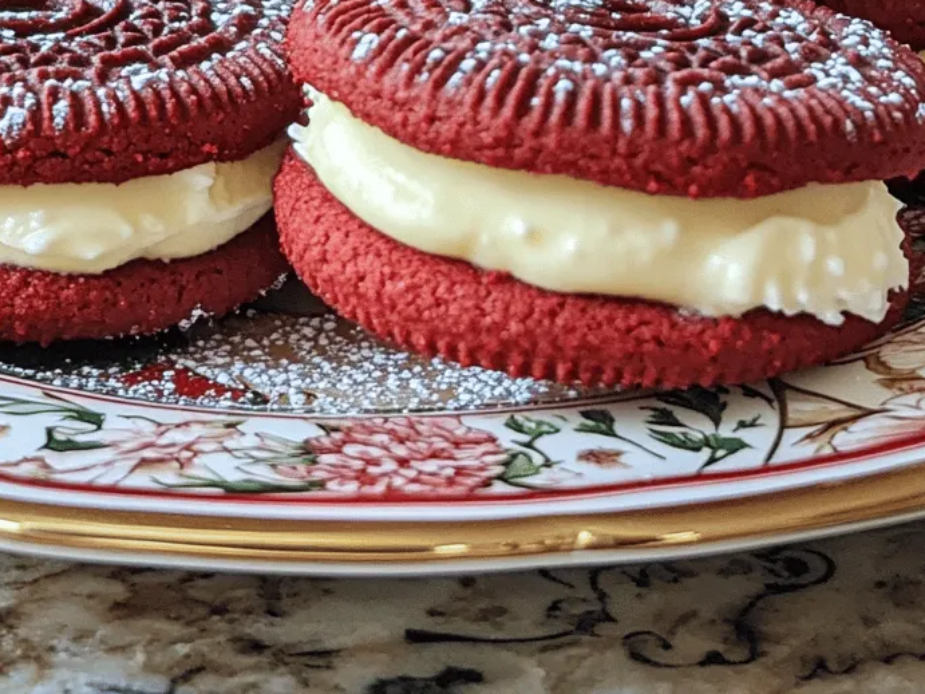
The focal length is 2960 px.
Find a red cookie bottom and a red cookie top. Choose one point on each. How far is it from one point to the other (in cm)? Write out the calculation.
Red cookie bottom: pixel (538, 314), depth ≈ 30.6 cm
Red cookie top: pixel (616, 77), depth ≈ 30.2 cm
Offset in the image plane ≈ 2.6 cm
Depth offset = 30.6 − 30.2 = 0.4 cm
Distance = √(offset in the image plane² + depth offset²) = √(2.6² + 0.4²) = 2.6 cm
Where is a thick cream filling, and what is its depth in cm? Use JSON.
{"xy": [621, 227], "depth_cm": 30.4}
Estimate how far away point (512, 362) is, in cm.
30.7
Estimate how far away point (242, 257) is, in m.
0.338
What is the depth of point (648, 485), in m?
0.284
